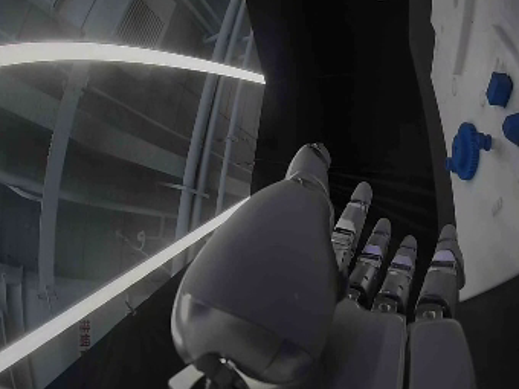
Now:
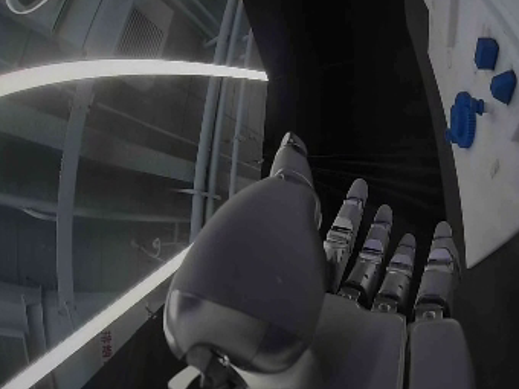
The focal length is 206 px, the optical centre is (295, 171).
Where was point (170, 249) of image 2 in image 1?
[154, 243]
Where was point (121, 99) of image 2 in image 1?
[116, 86]
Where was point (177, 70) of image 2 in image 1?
[176, 63]
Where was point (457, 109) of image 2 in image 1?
[460, 139]
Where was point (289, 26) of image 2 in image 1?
[290, 32]
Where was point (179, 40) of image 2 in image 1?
[179, 33]
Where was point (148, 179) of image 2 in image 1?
[137, 170]
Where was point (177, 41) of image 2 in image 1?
[177, 34]
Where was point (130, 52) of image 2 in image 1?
[129, 39]
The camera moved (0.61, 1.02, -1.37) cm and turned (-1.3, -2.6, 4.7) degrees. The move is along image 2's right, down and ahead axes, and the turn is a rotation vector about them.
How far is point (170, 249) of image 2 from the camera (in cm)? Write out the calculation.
In image 1: (154, 243)
Lens distortion: too large to triangulate
Estimated depth ≈ 223.5 cm
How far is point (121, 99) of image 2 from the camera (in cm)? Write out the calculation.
In image 1: (116, 86)
Lens distortion: too large to triangulate
Estimated depth ≈ 167.1 cm
